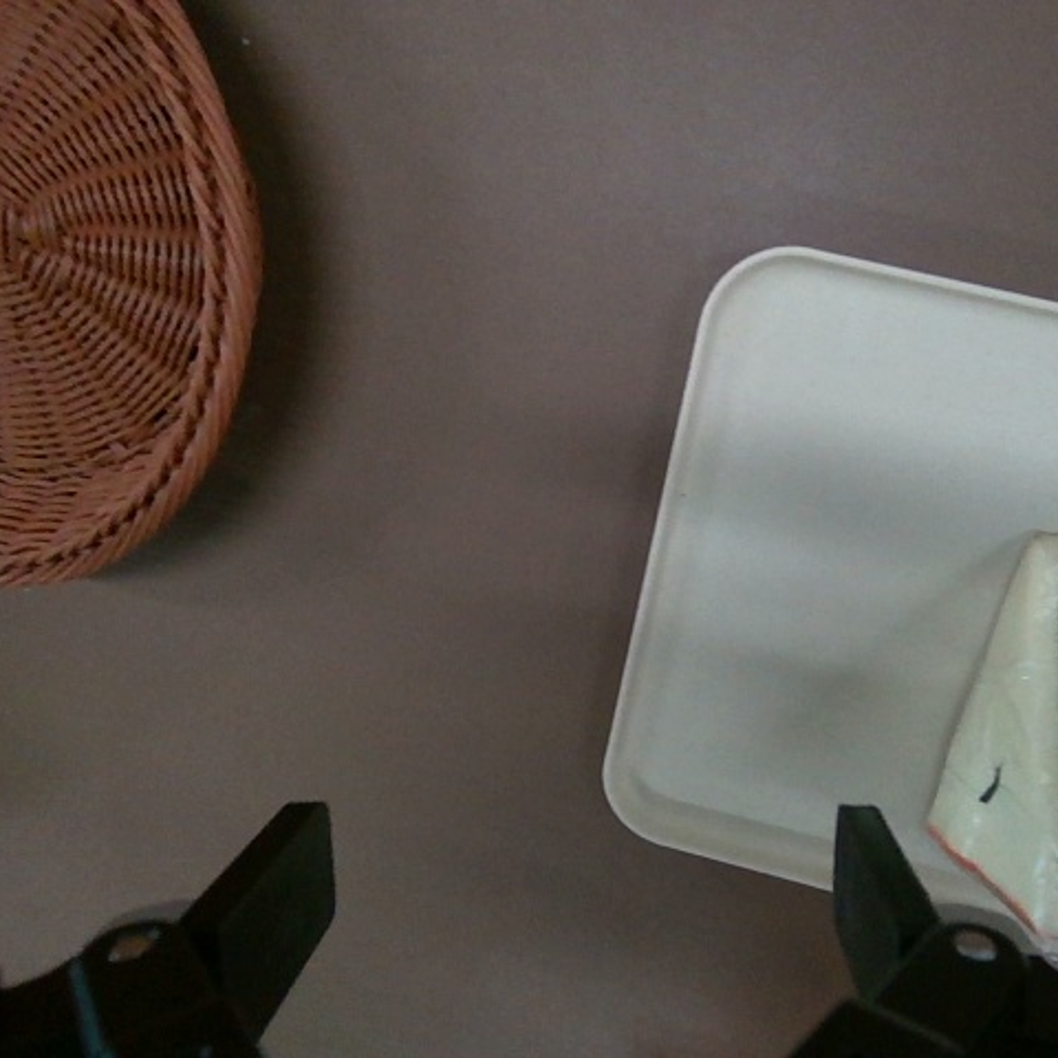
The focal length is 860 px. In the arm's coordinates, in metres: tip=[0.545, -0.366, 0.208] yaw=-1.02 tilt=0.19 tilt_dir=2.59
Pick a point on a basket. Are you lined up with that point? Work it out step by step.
Basket: pixel (54, 287)
Going straight down, the gripper lands at: (703, 544)
Offset right in the picture ≈ -0.276 m
Offset up in the picture ≈ 0.109 m
Picture right, in the arm's axes = (cos(yaw), sin(yaw)) = (cos(-1.02), sin(-1.02)) = (0.523, -0.852)
Picture up, in the arm's axes = (-sin(yaw), cos(yaw)) = (0.852, 0.523)
Move = offset right × picture right + offset up × picture up = -0.276 × (0.523, -0.852) + 0.109 × (0.852, 0.523) = (-0.051, 0.292) m
Target = tip + move = (0.545, -0.366) + (-0.051, 0.292) = (0.494, -0.074) m
Distance to move = √((-0.051)² + 0.292²) = 0.296 m
Lined up (within 0.02 m)? 0.296 ≥ 0.02, so no
